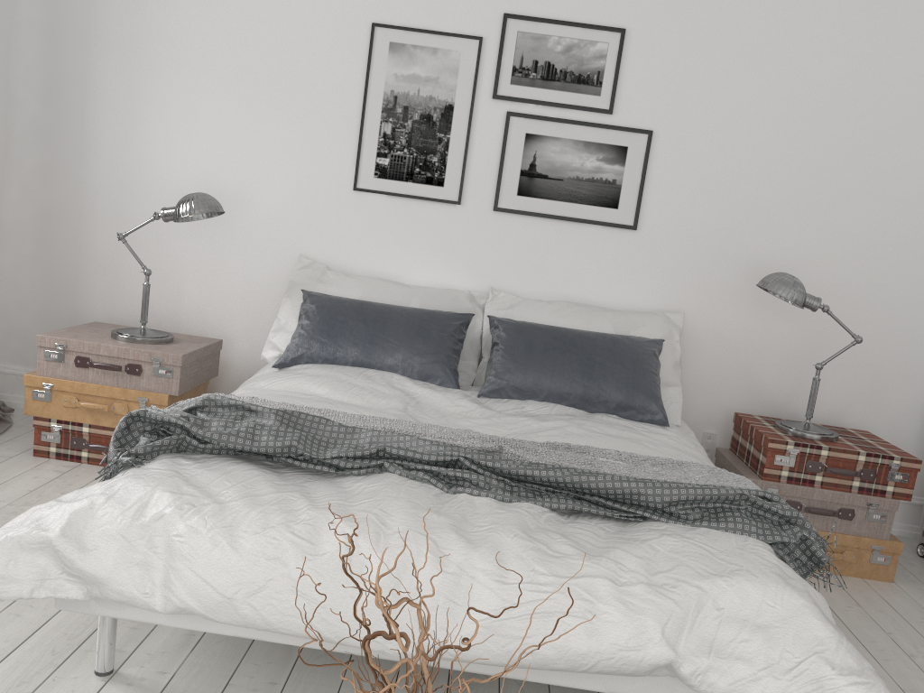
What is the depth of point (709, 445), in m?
4.122
